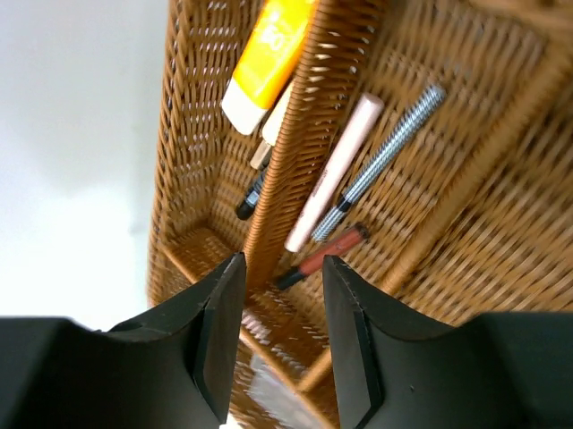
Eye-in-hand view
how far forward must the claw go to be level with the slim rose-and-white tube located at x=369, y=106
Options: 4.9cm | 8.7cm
8.7cm

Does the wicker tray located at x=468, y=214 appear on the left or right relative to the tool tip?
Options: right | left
right

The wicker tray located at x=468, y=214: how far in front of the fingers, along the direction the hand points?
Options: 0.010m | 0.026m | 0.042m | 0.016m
0.042m

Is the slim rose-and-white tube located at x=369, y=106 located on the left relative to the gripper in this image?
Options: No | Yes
No

